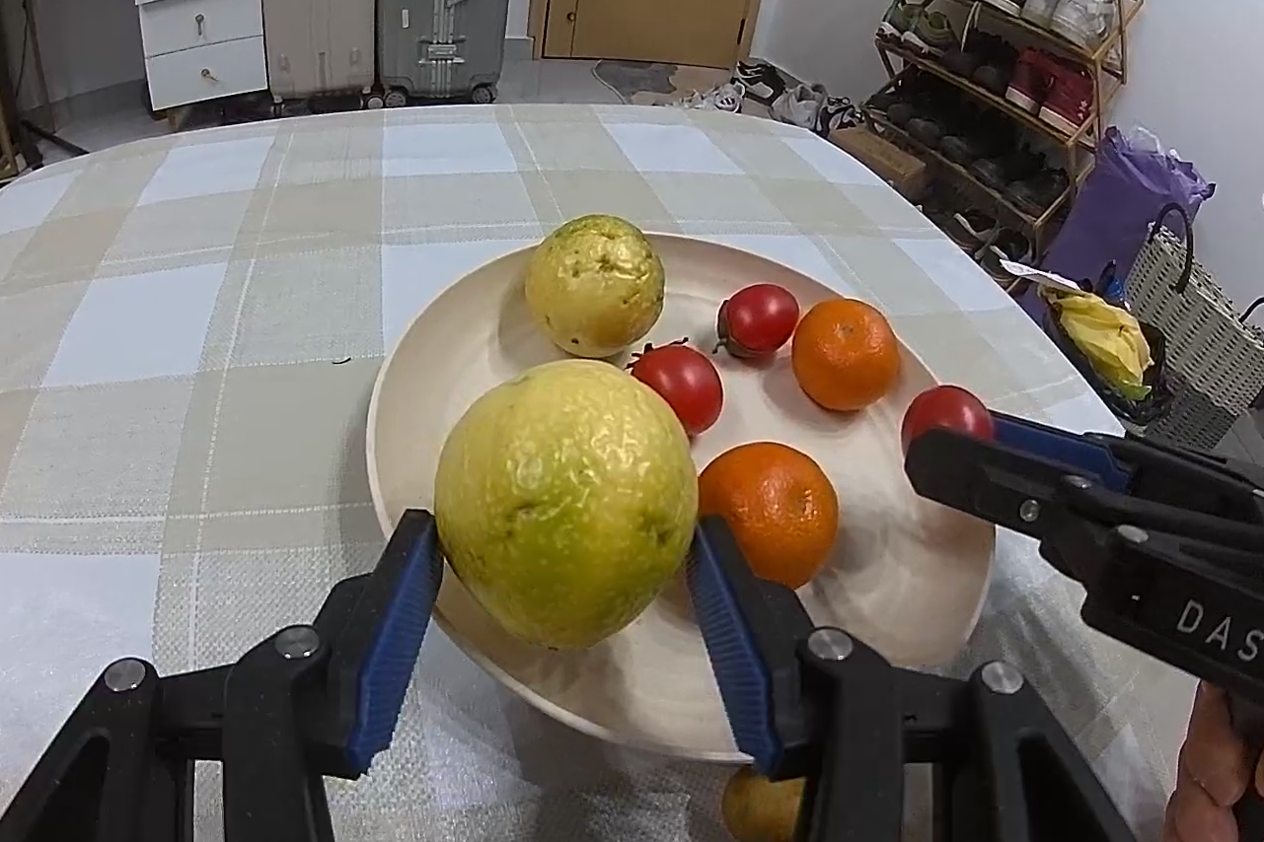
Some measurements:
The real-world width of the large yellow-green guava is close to 5 cm.
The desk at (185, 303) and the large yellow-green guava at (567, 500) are 21 cm apart.
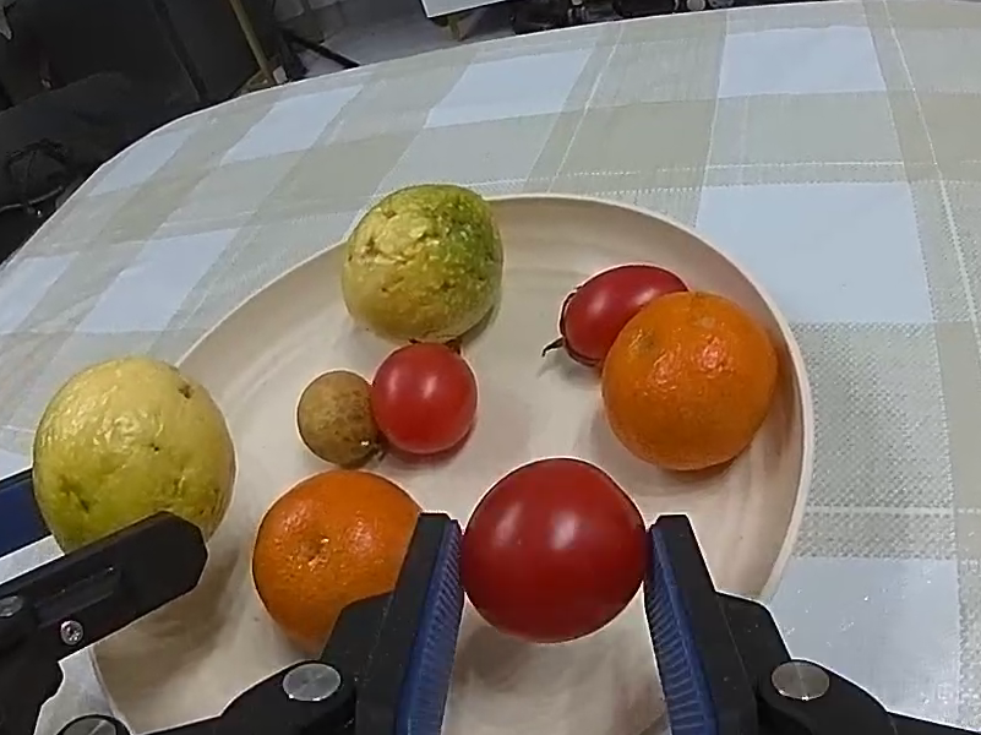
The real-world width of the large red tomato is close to 3 cm.
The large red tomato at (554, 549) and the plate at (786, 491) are 6 cm apart.
